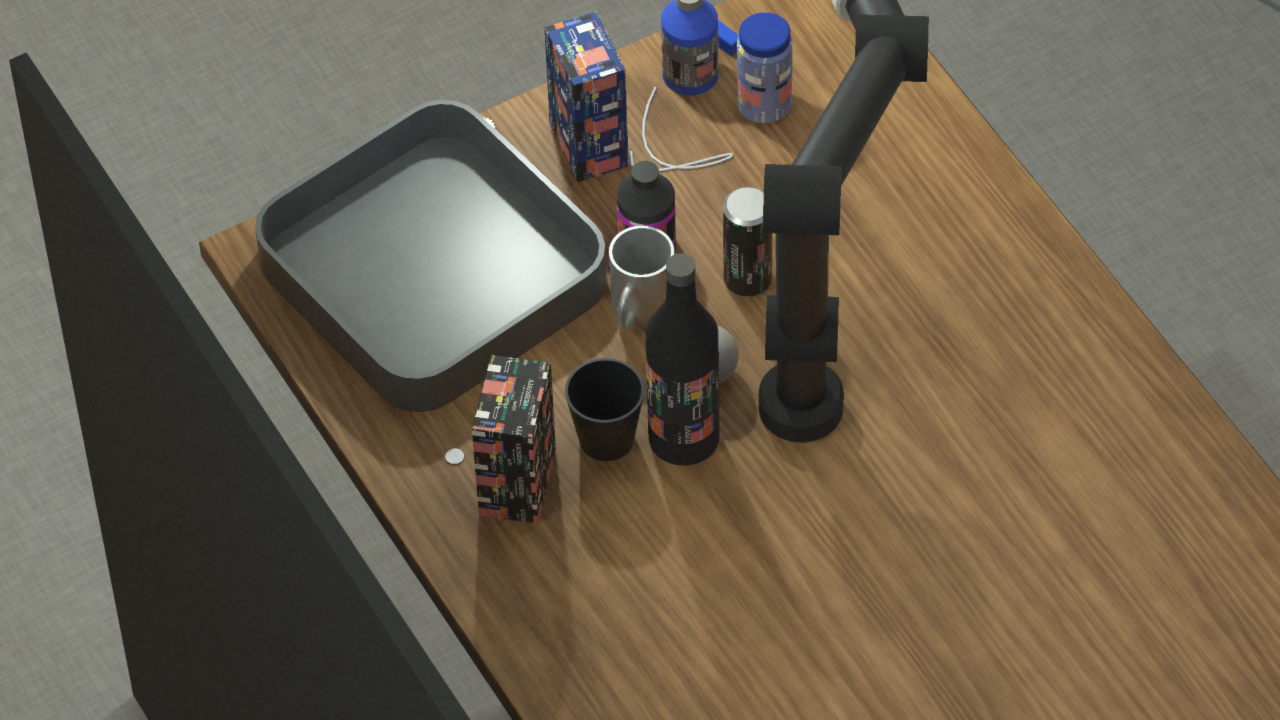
Could you estimate how far the can seen at x=746, y=243 is from the camera?
1: 5.11 meters
2: 3.63 meters
1: 5.11 meters
Tell me the distance from the viewpoint to the box seen at x=587, y=96.
1: 5.17 meters
2: 9.29 meters
3: 2.88 meters
4: 16.67 meters
1: 5.17 meters
Let me know whether the jar seen at x=764, y=68 is farther from the camera than 2 meters.
1: Yes
2: No
1: Yes
Estimate the distance between the camera and the mug seen at x=638, y=274.
1: 2.77 meters
2: 1.48 meters
3: 5.20 meters
4: 9.74 meters
3: 5.20 meters
In three-dimensional space, how far apart are the point at x=639, y=172 and the point at x=515, y=483?
1: 0.19 meters
2: 0.39 meters
3: 1.74 meters
4: 0.83 meters
2: 0.39 meters
Which is the more faraway one, the point at x=653, y=15 or the point at x=515, y=483?
1: the point at x=515, y=483
2: the point at x=653, y=15
2: the point at x=653, y=15
what depth is the point at x=335, y=326 at
1: 10.18 meters
2: 40.30 meters
3: 5.11 meters
4: 20.25 meters
3: 5.11 meters
Depth of the point at x=639, y=172 from the viewer?
1: 5.13 meters
2: 8.65 meters
3: 3.04 meters
4: 14.58 meters
1: 5.13 meters
